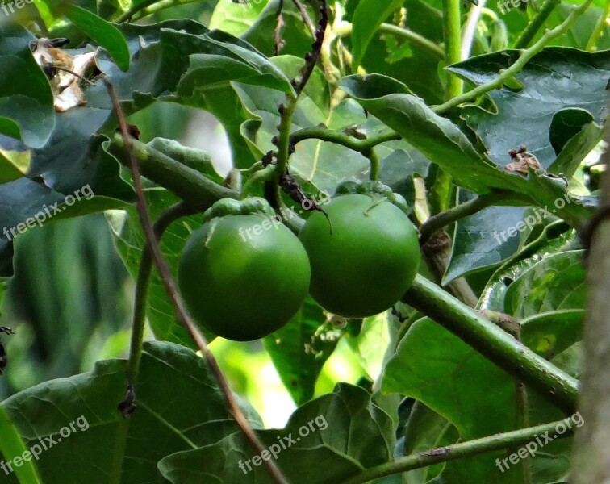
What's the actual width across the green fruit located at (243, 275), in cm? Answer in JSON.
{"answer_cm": 3.8}
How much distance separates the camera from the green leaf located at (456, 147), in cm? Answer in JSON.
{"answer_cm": 38.4}
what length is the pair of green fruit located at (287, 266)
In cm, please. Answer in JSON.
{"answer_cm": 7.1}
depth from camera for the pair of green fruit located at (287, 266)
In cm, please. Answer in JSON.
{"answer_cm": 36.3}
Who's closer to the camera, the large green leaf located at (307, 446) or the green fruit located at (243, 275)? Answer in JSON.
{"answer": "green fruit"}
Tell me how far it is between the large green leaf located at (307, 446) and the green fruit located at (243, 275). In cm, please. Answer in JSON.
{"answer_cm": 9.3}
